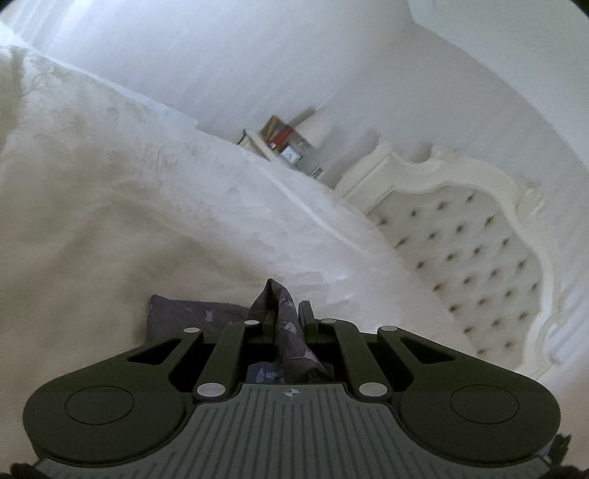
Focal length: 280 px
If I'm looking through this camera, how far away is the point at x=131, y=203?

30.7 centimeters

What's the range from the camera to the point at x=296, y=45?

122.0 centimeters

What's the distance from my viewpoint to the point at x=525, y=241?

105.4 centimeters

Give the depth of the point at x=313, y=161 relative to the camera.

173.7 centimeters

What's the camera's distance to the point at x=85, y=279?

20.3 centimeters

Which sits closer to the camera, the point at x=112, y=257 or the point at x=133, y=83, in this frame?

the point at x=112, y=257

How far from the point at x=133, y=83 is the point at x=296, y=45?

87.3 centimeters

